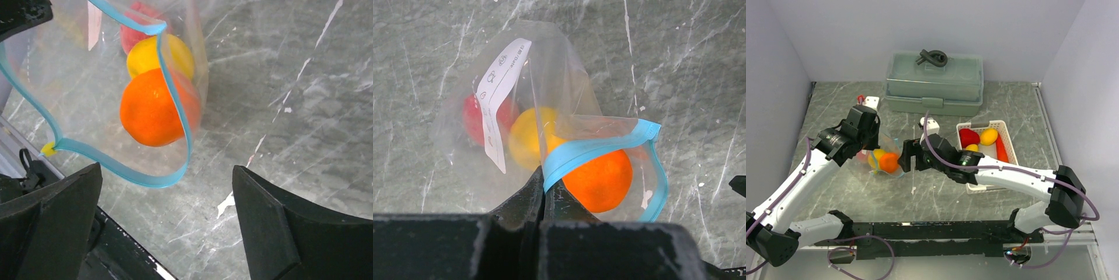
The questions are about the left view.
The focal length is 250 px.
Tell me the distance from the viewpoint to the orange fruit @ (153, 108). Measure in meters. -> 0.207 m.
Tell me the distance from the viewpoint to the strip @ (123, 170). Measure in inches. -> 8.5 in.
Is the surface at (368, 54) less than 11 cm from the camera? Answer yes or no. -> No.
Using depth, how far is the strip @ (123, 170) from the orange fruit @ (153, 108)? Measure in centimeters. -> 5.9 cm.
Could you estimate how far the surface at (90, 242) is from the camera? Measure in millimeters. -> 385 mm.
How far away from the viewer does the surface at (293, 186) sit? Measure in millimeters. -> 285 mm.
